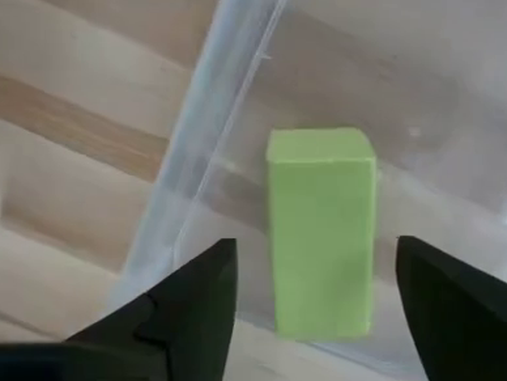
### How much more must the gripper move forward for its fingers to be level with the lime green block?
0.6 in

